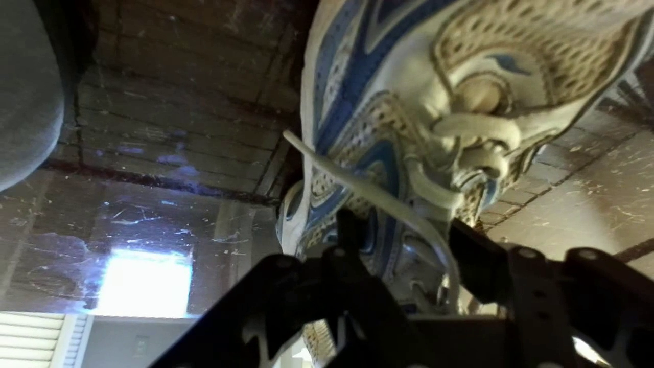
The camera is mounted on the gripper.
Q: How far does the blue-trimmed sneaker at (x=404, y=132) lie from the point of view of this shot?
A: 5.1 inches
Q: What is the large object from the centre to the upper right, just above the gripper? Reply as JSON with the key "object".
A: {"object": "sneaker"}
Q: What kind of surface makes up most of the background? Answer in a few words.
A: a dark, shiny floor
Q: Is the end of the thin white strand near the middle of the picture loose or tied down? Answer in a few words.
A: loose
